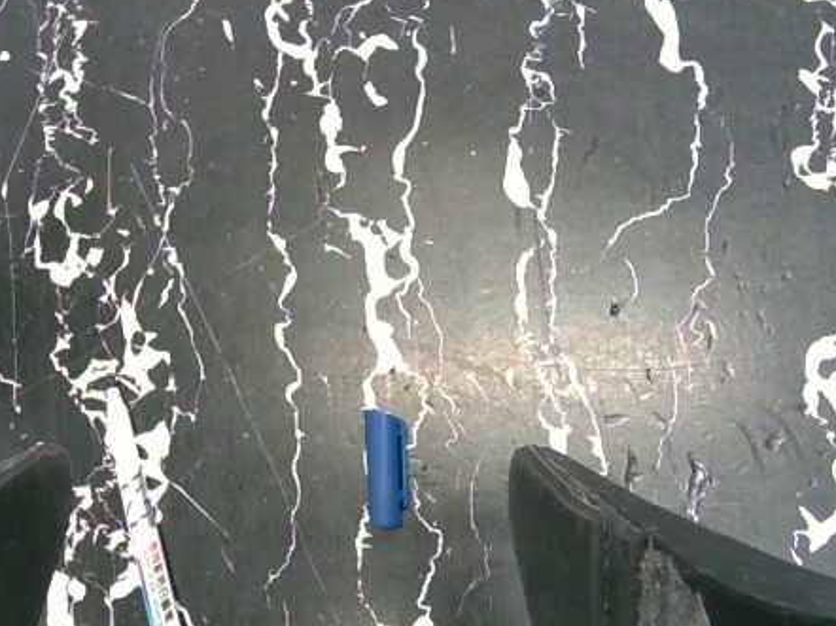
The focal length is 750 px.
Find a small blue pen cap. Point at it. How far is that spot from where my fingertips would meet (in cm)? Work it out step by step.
Where the fingertips would meet: pixel (287, 459), depth ≈ 14.9 cm
Small blue pen cap: pixel (388, 468), depth ≈ 26.2 cm
Ahead = object depth - fingertip depth = 26.2 - 14.9 = 11.3 cm
Right of the fingertips ≈ 2.9 cm
Down from the fingertips ≈ 1.6 cm
Straight-line distance = √(ahead² + right² + down²) = √(11.3² + 2.9² + 1.6²) = 11.8 cm
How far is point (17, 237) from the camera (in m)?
0.311
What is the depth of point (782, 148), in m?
0.257
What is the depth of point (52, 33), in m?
0.318
